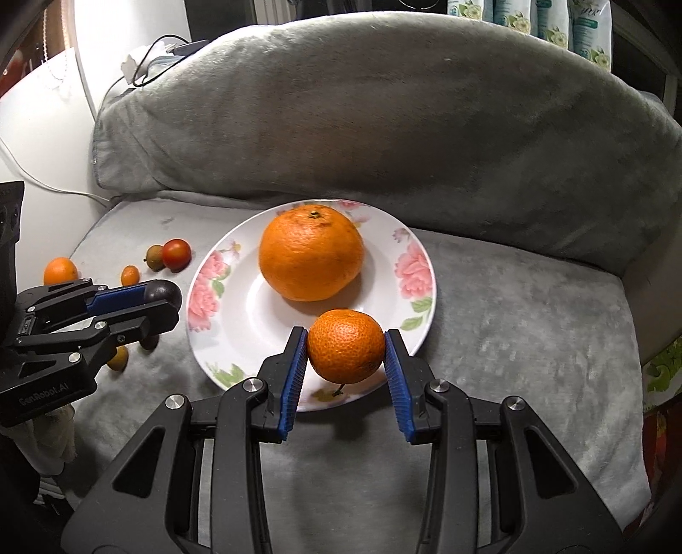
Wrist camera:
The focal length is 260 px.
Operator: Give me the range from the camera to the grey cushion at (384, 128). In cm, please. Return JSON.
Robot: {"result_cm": 17.8}
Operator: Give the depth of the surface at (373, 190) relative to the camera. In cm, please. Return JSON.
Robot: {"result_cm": 23.1}
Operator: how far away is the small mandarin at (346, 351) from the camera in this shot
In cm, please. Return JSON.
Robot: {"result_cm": 10.2}
